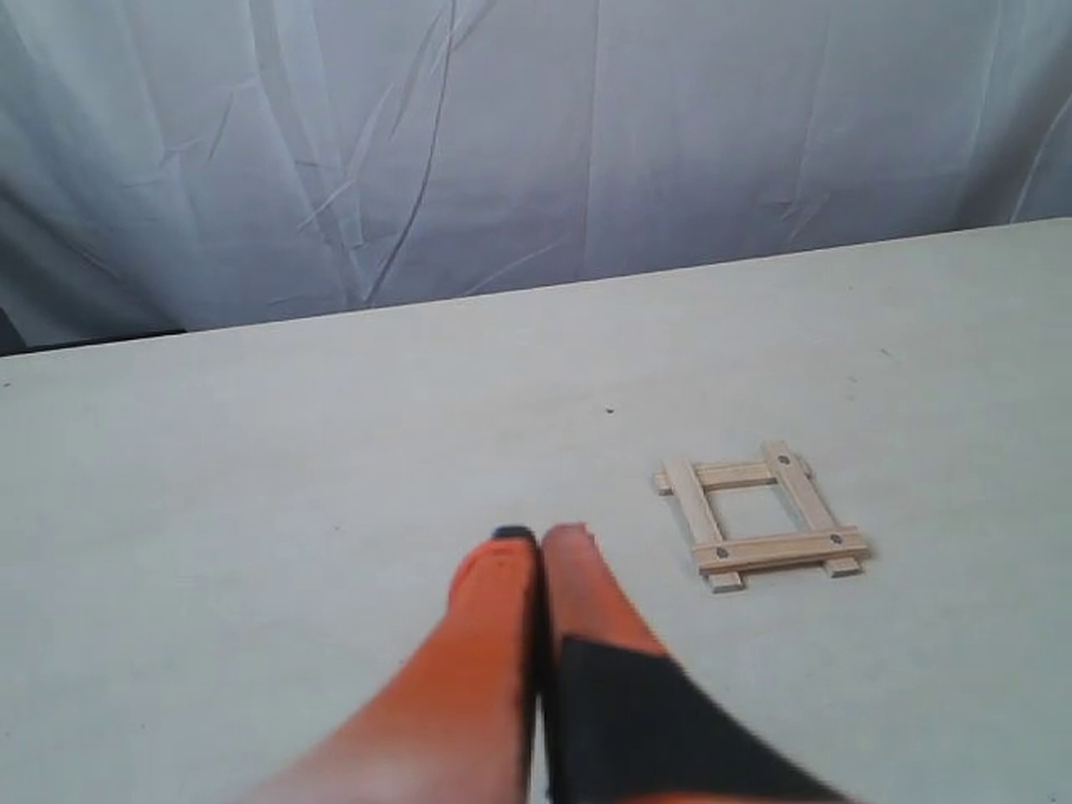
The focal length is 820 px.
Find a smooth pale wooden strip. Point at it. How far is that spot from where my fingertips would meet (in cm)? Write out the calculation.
Where the fingertips would meet: pixel (544, 584), depth ≈ 12.0 cm
Smooth pale wooden strip: pixel (843, 543), depth ≈ 51.4 cm
Ahead = object depth − fingertip depth = 51.4 − 12.0 = 39.4 cm
Right of the fingertips ≈ 19.1 cm
Down from the fingertips ≈ 7.9 cm
Total distance = √(ahead² + right² + down²) = √(39.4² + 19.1² + 7.9²) = 44.5 cm
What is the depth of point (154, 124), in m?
0.76
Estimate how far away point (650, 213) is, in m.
0.93
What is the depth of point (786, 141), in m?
0.90
